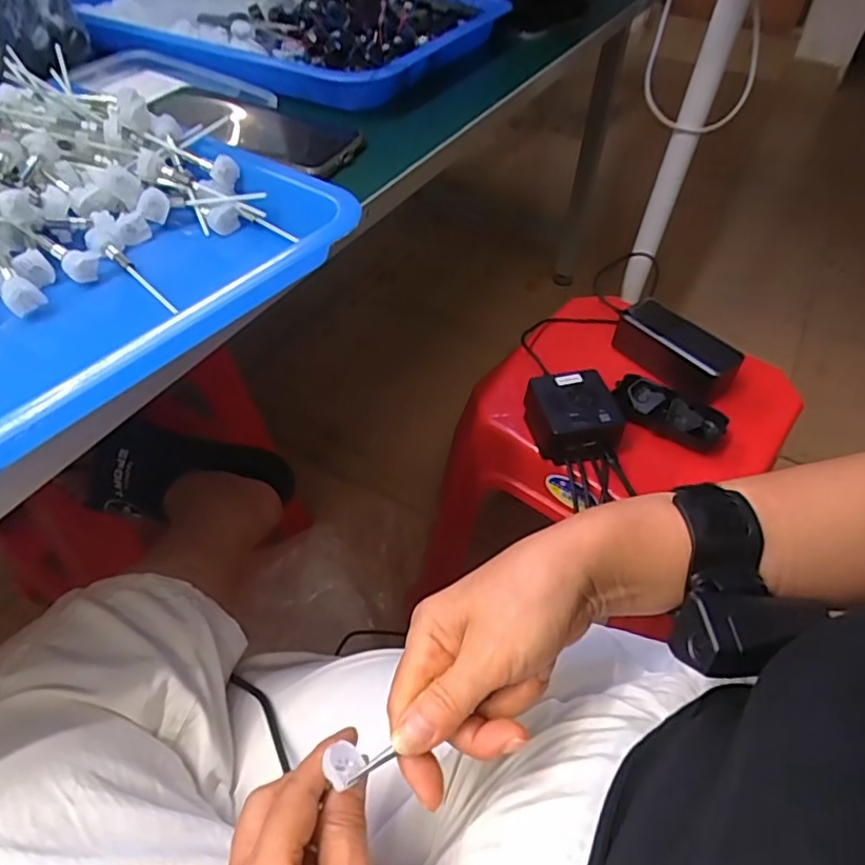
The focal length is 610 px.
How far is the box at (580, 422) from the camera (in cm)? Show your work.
Edge pixels: (524, 417), (624, 417)
Real size ≈ 9.5 cm
Size in pixels = 624 − 524 = 100 px
Distance = focal length × real size / size in pixels = 610 × 9.5 / 100 = 58.0 cm
